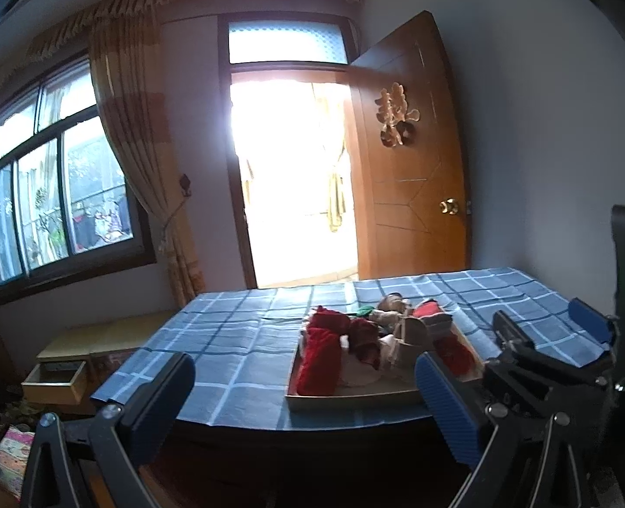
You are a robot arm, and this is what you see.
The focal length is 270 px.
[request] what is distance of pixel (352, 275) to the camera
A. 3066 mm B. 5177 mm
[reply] A
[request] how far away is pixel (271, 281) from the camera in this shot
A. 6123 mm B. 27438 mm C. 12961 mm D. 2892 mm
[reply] D
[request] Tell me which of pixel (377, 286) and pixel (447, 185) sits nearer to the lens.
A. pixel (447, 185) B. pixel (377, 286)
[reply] B
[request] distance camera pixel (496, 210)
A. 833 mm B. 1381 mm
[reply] A
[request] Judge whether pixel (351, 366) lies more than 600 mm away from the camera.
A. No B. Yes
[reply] A
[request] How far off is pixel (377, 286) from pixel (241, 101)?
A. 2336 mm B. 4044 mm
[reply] A
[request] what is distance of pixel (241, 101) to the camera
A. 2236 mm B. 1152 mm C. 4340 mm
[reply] A
